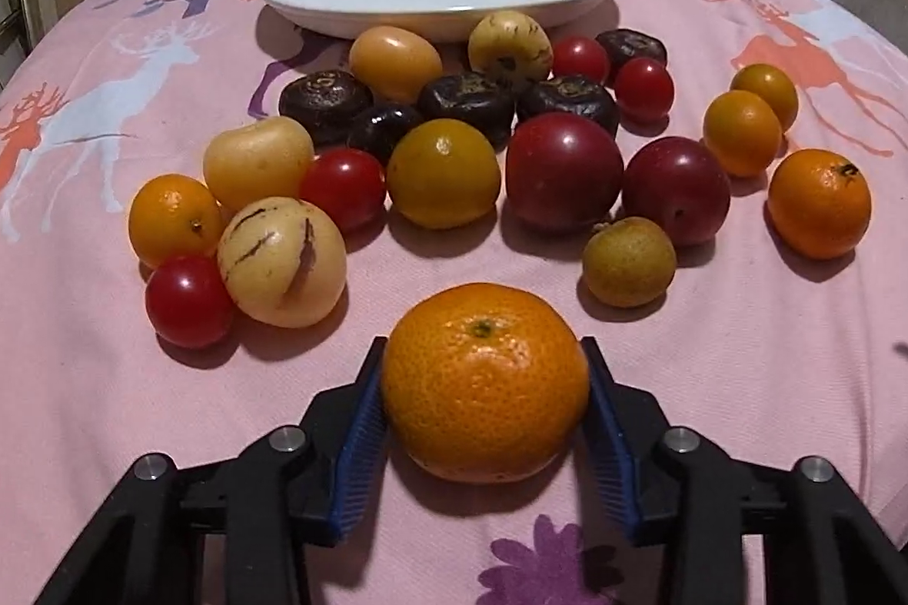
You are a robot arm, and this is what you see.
Horizontally in the camera view, the space between the striped yellow fruit at [281, 261] and the little brown fruit at [628, 261] lies on which side of the striped yellow fruit at [281, 261], right or left?
A) right
B) left
Answer: A
With sorted(objs, key=lambda o: -o.x), would the striped yellow fruit at [281, 261] appear after or before a detection at the image's centre column?
A) after
B) before
Answer: A
Would a gripper starting at the left edge of the image have more or less risk of hitting the little brown fruit at [628, 261] than one at the right edge?
A) more
B) less
Answer: B
Would a gripper moving from the big orange at [485, 380] to the small red tomato at [189, 300] need to go rightward in the frame?
A) no
B) yes
Answer: A
If fog creeps into the image from the bottom edge, which of the big orange at [485, 380] or the little brown fruit at [628, 261] is swallowed first?
A) the little brown fruit
B) the big orange
Answer: B
